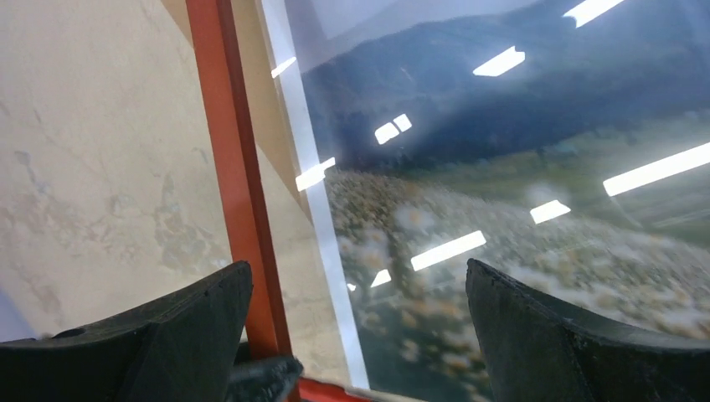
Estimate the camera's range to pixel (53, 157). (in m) 0.405 meters
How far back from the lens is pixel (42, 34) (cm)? 33.3 centimeters
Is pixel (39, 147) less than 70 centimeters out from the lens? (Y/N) Y
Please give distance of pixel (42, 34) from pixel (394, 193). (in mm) 363 millimeters
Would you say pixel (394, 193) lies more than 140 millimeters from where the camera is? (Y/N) Y
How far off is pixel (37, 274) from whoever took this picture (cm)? 54.5 centimeters
